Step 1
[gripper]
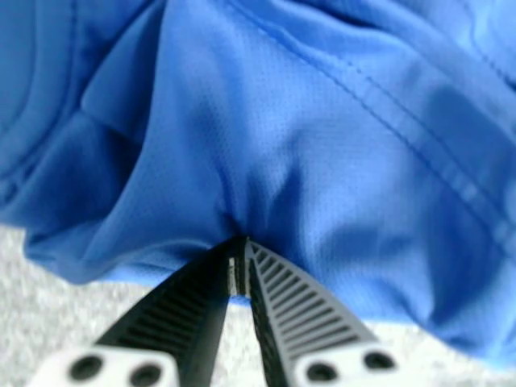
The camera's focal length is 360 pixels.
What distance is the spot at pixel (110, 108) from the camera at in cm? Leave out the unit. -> 10.9
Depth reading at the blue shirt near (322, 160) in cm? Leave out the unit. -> 11.2
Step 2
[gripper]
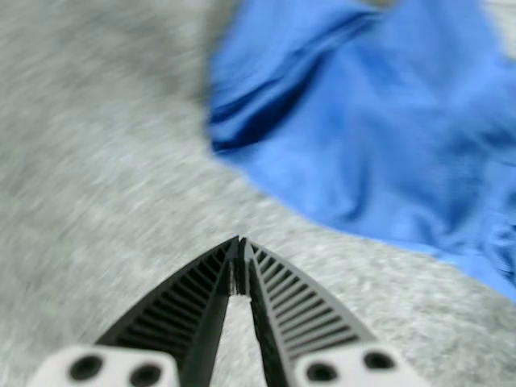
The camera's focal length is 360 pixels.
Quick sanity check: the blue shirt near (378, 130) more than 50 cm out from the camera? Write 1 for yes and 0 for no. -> 0
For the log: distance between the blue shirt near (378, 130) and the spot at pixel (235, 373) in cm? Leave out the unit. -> 16.0
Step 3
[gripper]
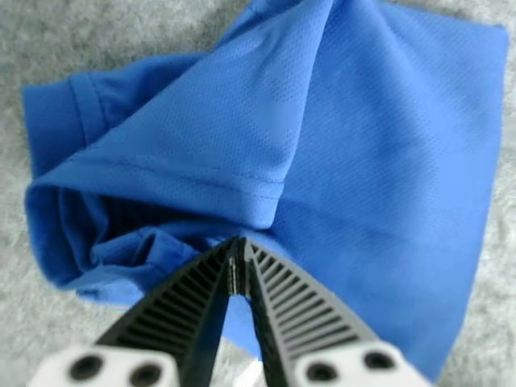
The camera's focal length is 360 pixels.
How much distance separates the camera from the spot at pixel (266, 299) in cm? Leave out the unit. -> 9.4
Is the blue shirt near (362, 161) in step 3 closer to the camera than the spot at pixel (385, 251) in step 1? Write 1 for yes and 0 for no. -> 0
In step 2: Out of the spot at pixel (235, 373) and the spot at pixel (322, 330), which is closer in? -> spot at pixel (322, 330)
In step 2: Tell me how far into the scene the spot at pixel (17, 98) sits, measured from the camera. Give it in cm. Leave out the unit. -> 19.5
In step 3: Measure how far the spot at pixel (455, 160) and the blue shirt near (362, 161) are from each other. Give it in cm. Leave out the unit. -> 3.9
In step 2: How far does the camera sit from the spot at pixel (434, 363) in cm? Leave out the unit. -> 21.3
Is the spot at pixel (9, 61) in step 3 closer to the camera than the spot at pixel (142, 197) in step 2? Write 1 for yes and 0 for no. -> 1
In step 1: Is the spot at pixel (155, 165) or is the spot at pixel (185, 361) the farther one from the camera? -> spot at pixel (155, 165)
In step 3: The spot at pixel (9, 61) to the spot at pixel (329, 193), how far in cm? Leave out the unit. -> 14.1
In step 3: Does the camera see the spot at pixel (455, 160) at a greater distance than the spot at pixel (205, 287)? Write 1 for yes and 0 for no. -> 1
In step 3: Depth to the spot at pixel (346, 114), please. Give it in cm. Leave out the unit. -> 14.9
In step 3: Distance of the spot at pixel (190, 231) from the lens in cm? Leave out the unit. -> 13.9
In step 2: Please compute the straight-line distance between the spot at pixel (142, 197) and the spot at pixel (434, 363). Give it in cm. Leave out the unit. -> 19.3
